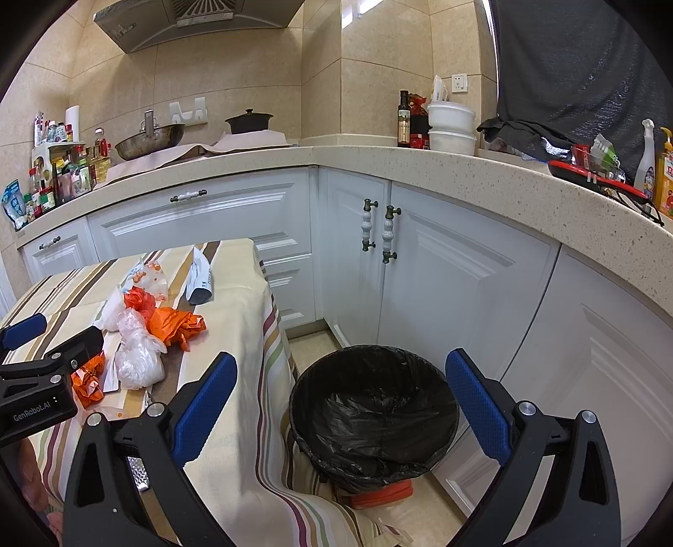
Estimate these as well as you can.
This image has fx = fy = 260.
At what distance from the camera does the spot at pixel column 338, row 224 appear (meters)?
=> 0.728 m
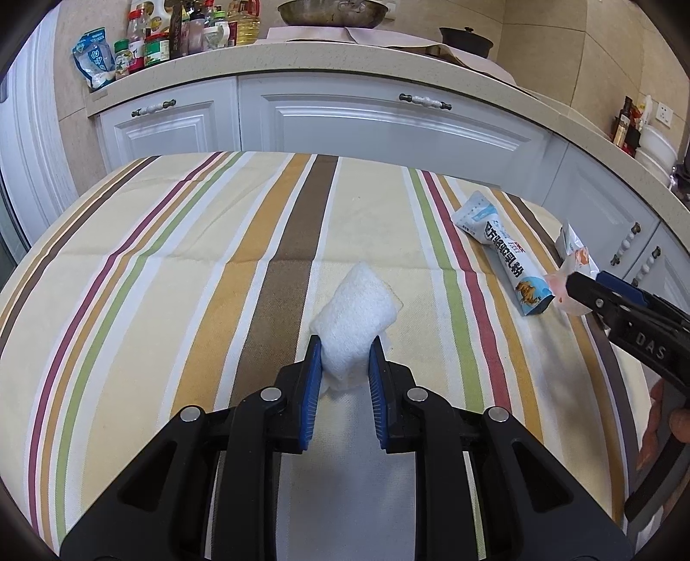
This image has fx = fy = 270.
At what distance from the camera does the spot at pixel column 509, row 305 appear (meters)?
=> 0.177 m
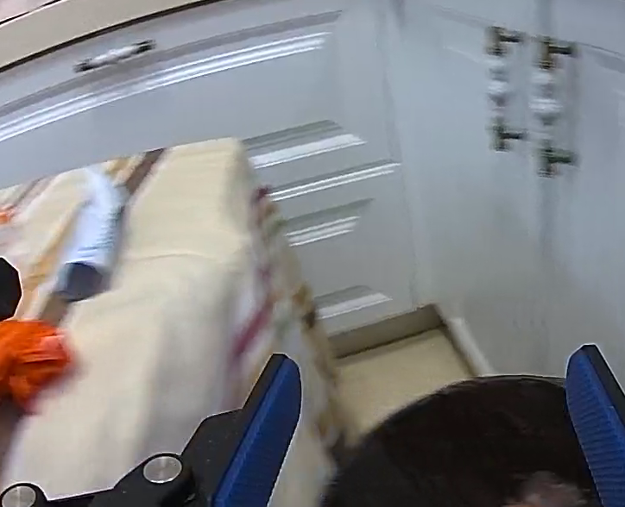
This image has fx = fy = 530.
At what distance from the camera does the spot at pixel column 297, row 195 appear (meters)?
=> 0.850 m
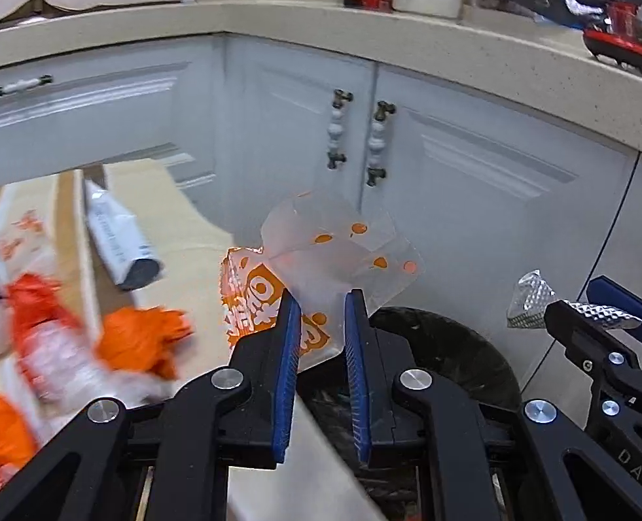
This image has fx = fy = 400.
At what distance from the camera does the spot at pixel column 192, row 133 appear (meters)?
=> 0.773 m
